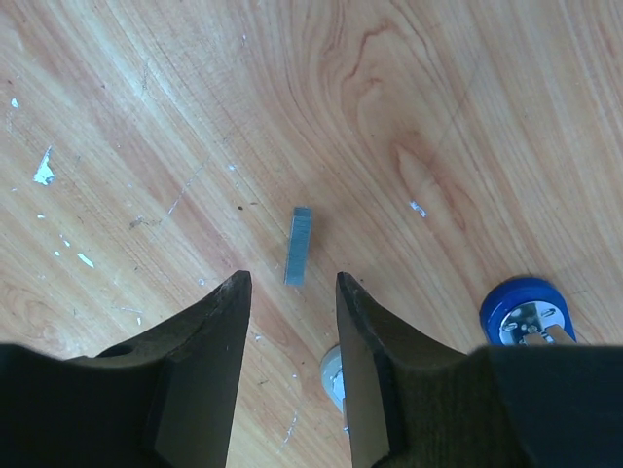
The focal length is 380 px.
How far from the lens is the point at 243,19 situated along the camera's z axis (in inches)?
5.42

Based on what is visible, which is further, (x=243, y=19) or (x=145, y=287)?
(x=145, y=287)

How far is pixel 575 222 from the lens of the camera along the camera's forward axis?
16.2 cm

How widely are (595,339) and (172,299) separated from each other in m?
0.207

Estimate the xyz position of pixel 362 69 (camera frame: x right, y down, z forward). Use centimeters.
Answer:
(2.0, -6.1, 14.3)

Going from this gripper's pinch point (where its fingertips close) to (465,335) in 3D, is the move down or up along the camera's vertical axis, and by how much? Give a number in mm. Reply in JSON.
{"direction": "down", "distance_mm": 32}

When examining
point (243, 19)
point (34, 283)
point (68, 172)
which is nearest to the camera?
point (243, 19)

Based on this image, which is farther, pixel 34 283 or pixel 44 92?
pixel 34 283

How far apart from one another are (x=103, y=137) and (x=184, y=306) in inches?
3.28

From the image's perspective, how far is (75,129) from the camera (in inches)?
6.04

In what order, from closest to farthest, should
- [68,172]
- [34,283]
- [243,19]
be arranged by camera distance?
1. [243,19]
2. [68,172]
3. [34,283]

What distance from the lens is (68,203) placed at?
6.50 inches

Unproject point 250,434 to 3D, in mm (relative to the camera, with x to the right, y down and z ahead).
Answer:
(-33, 114, 212)

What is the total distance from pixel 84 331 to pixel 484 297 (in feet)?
0.646

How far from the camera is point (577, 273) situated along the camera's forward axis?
0.171 m

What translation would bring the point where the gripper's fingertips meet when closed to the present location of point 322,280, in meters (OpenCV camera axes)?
(0.013, 0.003, 0.026)

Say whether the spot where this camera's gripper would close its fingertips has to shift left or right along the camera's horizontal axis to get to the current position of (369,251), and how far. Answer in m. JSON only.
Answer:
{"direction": "right", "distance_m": 0.034}

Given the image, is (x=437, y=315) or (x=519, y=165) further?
(x=437, y=315)

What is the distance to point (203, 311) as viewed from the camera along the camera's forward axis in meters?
0.102

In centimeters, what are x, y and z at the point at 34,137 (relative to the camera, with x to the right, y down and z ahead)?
(-11.3, -3.9, 15.5)

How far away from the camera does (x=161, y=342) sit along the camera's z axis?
0.262 feet

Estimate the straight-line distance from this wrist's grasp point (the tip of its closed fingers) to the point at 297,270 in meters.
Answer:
0.021

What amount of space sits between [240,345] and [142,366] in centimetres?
7.2

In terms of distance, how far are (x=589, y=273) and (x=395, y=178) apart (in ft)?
0.333

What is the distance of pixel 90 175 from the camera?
160mm

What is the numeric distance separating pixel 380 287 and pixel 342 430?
0.092 meters

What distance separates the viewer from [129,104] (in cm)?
14.9
